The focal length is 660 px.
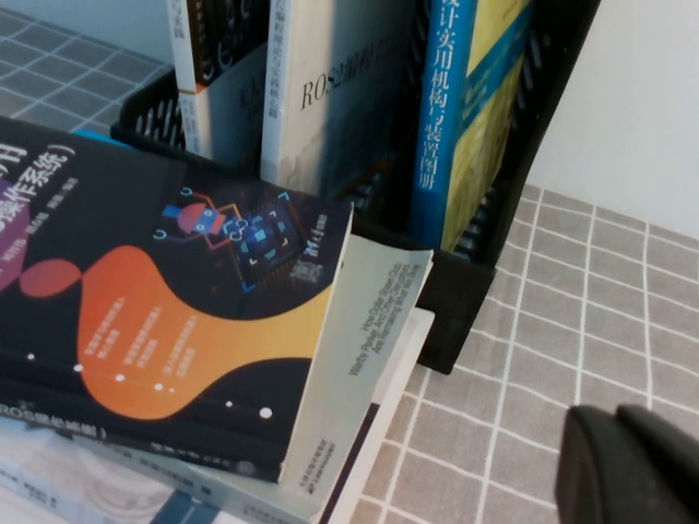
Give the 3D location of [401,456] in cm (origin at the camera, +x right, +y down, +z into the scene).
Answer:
(3.0, 10.0, 36.9)

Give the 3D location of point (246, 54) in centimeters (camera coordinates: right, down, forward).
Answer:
(-6.9, -15.1, 45.3)

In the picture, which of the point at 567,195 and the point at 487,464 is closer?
the point at 487,464

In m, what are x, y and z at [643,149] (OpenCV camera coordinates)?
(0.243, -0.105, 0.548)

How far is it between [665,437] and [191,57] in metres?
0.360

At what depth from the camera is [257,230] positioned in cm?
34.8

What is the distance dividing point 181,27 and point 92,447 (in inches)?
9.38

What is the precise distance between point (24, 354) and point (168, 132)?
26.9cm

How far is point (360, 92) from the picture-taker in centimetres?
48.5

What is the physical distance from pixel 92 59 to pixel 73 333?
1.454 ft

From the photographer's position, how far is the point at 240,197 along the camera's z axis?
36.4cm

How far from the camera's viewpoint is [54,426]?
0.850 feet

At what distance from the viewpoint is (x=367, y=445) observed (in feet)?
1.047

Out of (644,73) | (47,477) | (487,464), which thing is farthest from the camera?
(644,73)

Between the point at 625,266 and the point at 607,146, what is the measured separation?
0.337ft

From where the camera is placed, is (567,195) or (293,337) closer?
(293,337)

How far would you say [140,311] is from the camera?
11.51 inches

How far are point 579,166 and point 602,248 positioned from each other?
7.7cm

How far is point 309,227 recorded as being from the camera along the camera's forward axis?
0.358 metres

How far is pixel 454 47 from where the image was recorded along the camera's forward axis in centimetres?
35.5

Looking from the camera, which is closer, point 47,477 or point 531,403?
point 47,477

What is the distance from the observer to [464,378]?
1.376 ft

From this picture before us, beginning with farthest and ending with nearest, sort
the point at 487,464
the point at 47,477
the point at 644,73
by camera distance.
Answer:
the point at 644,73 → the point at 487,464 → the point at 47,477
